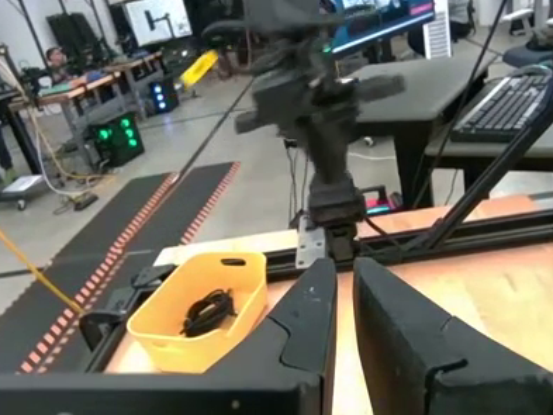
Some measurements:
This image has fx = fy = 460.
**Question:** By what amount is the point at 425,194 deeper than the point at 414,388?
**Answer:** The depth gap between the point at 414,388 and the farther point at 425,194 is 3.1 feet.

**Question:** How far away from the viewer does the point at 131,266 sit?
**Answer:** Relative to the camera, the point at 131,266 sits at a depth of 8.8 feet.

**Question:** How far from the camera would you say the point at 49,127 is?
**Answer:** The camera's distance to the point at 49,127 comes out to 15.3 feet.

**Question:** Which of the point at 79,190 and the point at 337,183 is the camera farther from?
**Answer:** From the camera's viewpoint, the farther of the point at 79,190 and the point at 337,183 is the point at 79,190.

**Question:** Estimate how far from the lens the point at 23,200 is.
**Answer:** Seen from the camera, the point at 23,200 lies at a depth of 13.6 feet.

